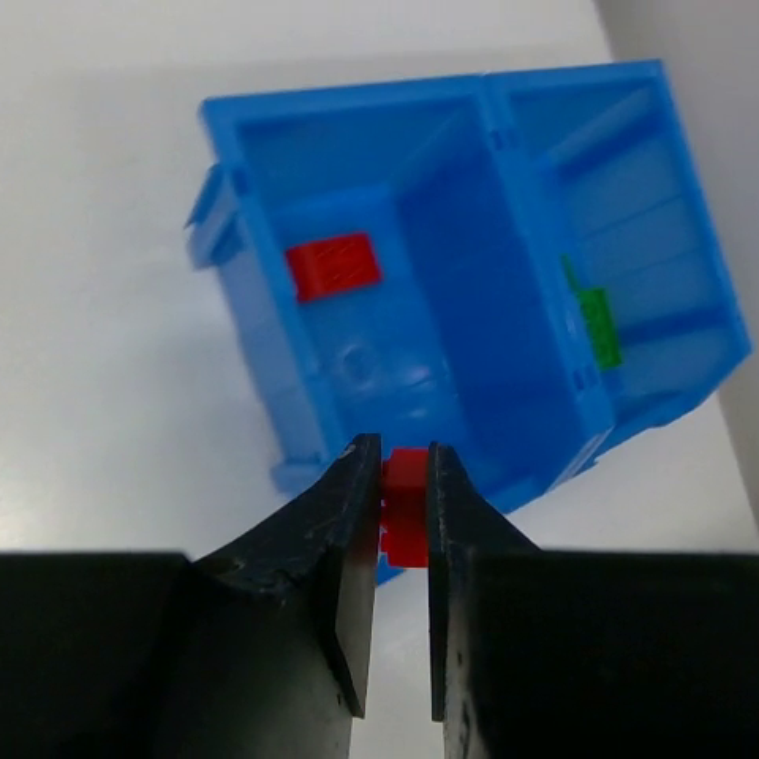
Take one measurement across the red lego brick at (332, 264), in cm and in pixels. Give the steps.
Actual size ≈ 3.2 cm
Edge pixels: (326, 239), (340, 291)
Apparent size = √((340 - 326)² + (291 - 239)²) = 54 px
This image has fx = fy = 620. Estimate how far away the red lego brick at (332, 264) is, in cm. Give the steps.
Distance from the camera = focal length · actual size / apparent size = 620 · 3.2 / 54 = 36.7 cm
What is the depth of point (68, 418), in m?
0.311
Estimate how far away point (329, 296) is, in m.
0.385
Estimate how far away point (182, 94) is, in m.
0.358
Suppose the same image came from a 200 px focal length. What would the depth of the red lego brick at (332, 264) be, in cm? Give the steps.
Distance from the camera = focal length · actual size / apparent size = 200 · 3.2 / 54 = 11.9 cm
